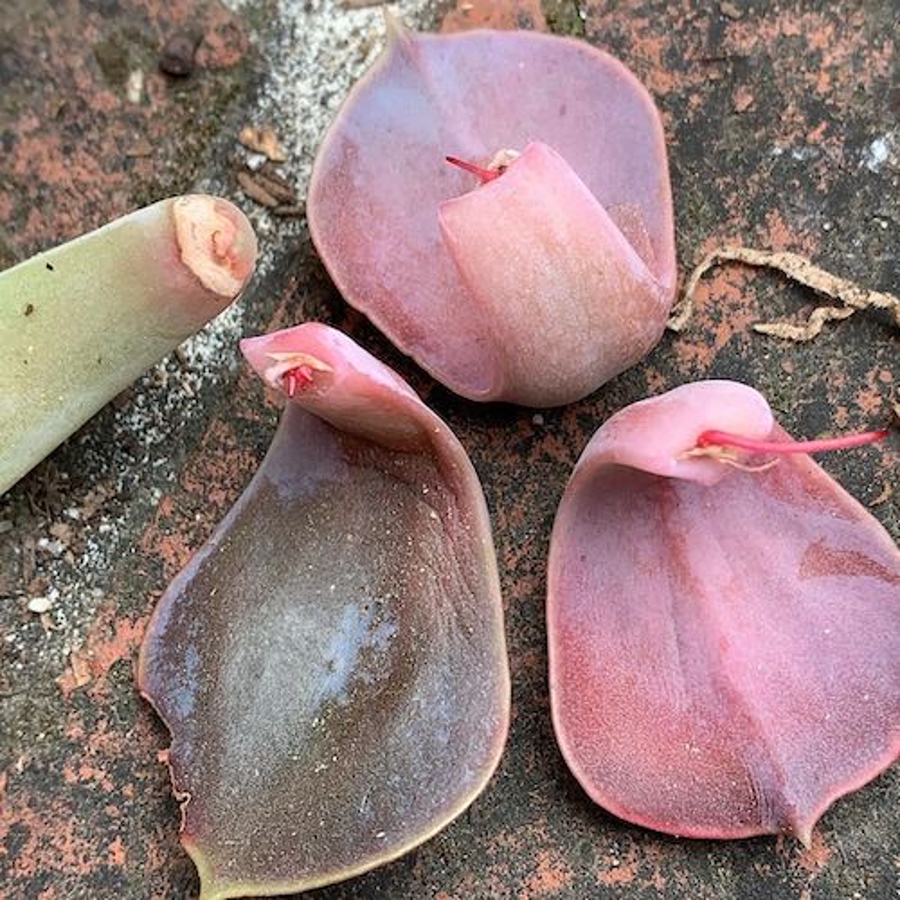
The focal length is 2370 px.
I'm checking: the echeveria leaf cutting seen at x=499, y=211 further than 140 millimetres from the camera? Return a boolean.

True

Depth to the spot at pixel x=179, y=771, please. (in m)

Around 0.290 metres.

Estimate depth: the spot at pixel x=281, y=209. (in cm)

The camera is 31.4 centimetres from the spot at pixel x=281, y=209.

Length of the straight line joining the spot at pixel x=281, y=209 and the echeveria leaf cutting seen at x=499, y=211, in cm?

Around 4.5 centimetres.

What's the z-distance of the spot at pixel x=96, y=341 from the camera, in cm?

The spot at pixel x=96, y=341 sits about 29.0 centimetres away.

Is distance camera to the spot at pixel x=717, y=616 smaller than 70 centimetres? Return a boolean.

True

